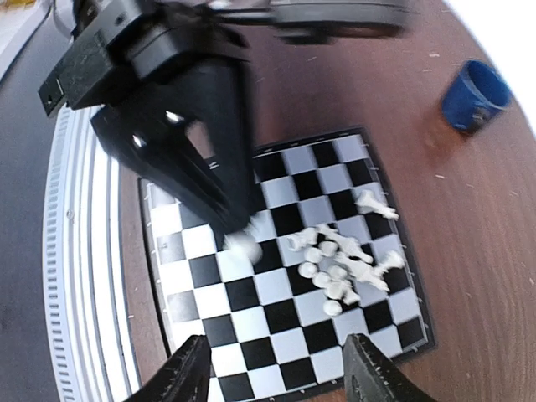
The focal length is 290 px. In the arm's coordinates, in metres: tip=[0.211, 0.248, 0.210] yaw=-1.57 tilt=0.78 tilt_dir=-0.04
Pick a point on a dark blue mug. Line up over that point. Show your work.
Dark blue mug: at (477, 95)
Spot straight below the gripper: (270, 320)
Gap right in the image ≈ 0.267 m
Gap up in the image ≈ 0.237 m
Image right, in the arm's axes = (cos(yaw), sin(yaw)) = (cos(-1.57), sin(-1.57)) = (0.001, -1.000)
Image up, in the arm's axes = (-sin(yaw), cos(yaw)) = (1.000, 0.001)
Move = gap right × image right + gap up × image up = 0.267 × (0.001, -1.000) + 0.237 × (1.000, 0.001) = (0.237, -0.267) m
New position = tip + move = (0.211, 0.248) + (0.237, -0.267) = (0.448, -0.019) m
Distance to move = √(0.237² + (-0.267)²) = 0.357 m
Lined up before the move (within 0.02 m)? 0.357 ≥ 0.02, so no
